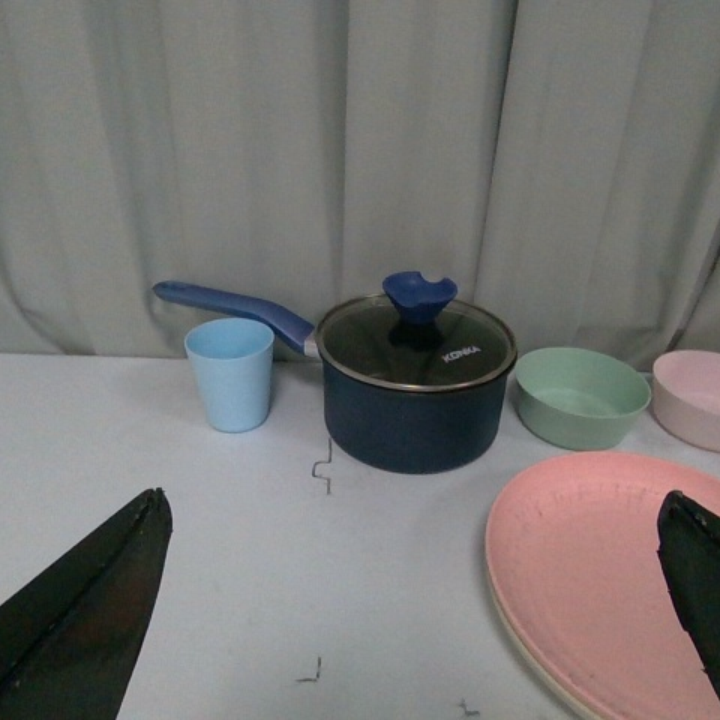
The fingertips would draw even with the light blue cup at pixel <233, 393> after a forward move of 35.8 cm.
The pink plate at pixel <579, 588> has a depth from the camera of 39.1 cm.
To grasp the light blue cup at pixel <233, 393>, the jaws have to slide left.
To line up with the pink plate at pixel <579, 588>, the gripper must shift right.
